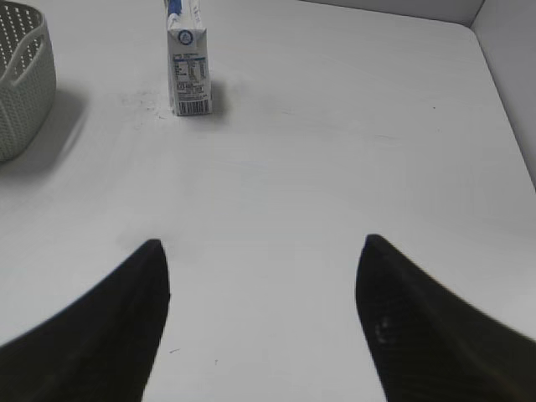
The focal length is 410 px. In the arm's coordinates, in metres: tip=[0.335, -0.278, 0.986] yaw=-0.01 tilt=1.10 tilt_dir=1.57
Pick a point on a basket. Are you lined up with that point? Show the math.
Basket: at (24, 75)
Spot straight below the gripper: below the picture
Error right in the picture ≈ -0.203 m
Error up in the picture ≈ 0.243 m
Picture right, in the arm's axes = (cos(yaw), sin(yaw)) = (cos(-0.01), sin(-0.01)) = (1.000, -0.010)
Picture up, in the arm's axes = (-sin(yaw), cos(yaw)) = (0.010, 1.000)
Move = error right × picture right + error up × picture up = -0.203 × (1.000, -0.010) + 0.243 × (0.010, 1.000) = (-0.201, 0.245) m
New position = tip + move = (0.335, -0.278) + (-0.201, 0.245) = (0.134, -0.033) m
Length of the move = √((-0.201)² + 0.245²) = 0.317 m
Lined up (within 0.02 m)? 0.317 ≥ 0.02, so no
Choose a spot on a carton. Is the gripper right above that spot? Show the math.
Carton: at (188, 70)
Spot straight below the gripper: below the picture
Error right in the picture ≈ -0.073 m
Error up in the picture ≈ 0.290 m
Picture right, in the arm's axes = (cos(yaw), sin(yaw)) = (cos(-0.01), sin(-0.01)) = (1.000, -0.010)
Picture up, in the arm's axes = (-sin(yaw), cos(yaw)) = (0.010, 1.000)
Move = error right × picture right + error up × picture up = -0.073 × (1.000, -0.010) + 0.290 × (0.010, 1.000) = (-0.070, 0.291) m
New position = tip + move = (0.335, -0.278) + (-0.070, 0.291) = (0.265, 0.013) m
Length of the move = √((-0.070)² + 0.291²) = 0.299 m
Lined up (within 0.02 m)? 0.299 ≥ 0.02, so no
